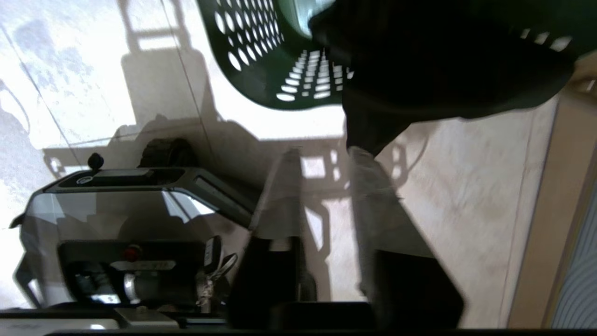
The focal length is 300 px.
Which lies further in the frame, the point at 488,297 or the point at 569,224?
the point at 488,297

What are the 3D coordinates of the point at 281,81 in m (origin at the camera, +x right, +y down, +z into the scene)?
(-0.022, -0.103, 0.362)

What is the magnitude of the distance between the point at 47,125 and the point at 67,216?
34.0 centimetres

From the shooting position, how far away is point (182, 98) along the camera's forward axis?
24.49 inches

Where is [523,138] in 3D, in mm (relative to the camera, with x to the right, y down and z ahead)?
(453, -60, 614)

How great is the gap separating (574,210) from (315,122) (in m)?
0.533

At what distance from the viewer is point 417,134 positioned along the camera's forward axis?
62.6 centimetres

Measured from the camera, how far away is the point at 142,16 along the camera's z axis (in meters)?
0.558

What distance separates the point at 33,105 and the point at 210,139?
0.394m

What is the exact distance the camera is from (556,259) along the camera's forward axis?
65.3 cm

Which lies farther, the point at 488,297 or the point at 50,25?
the point at 488,297

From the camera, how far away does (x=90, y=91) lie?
63.1 cm

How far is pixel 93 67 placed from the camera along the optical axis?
0.609 meters

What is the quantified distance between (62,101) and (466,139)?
33.62 inches

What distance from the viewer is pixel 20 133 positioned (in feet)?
2.280

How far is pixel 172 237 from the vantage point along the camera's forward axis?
47.3cm

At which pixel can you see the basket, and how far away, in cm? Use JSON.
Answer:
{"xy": [261, 61], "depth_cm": 37.4}

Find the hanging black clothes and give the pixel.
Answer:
(433, 52)
